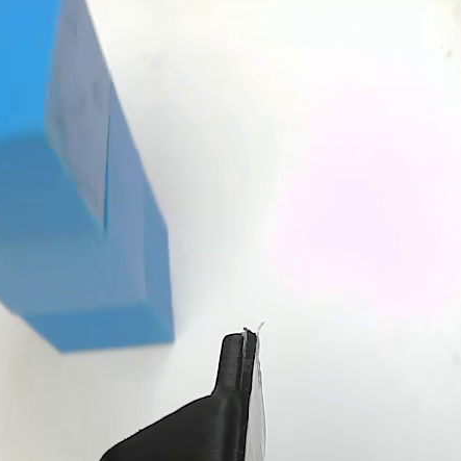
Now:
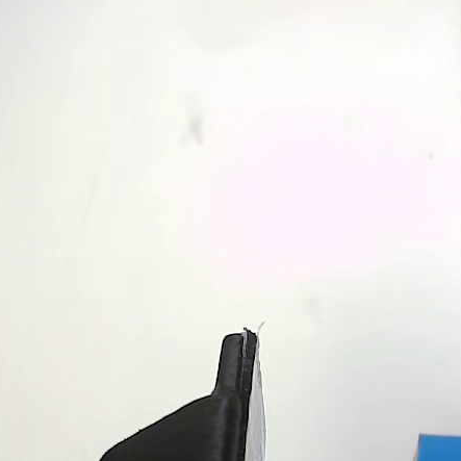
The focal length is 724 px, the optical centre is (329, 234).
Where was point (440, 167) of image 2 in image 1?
out of view
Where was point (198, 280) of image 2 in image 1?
out of view
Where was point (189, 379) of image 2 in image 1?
out of view
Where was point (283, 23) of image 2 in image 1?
out of view
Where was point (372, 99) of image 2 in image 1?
out of view
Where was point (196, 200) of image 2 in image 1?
out of view
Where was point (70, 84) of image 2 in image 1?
out of view
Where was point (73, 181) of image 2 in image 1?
out of view
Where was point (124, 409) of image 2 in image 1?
out of view
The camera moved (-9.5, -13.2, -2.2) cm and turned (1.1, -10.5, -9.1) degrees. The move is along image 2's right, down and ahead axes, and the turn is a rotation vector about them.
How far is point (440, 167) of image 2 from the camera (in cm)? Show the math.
Match in image 1: out of view, so can't triangulate
Estimated depth ≈ 40.0 cm
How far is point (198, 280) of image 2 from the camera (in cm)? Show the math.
Match in image 1: out of view, so can't triangulate
Estimated depth ≈ 38.1 cm
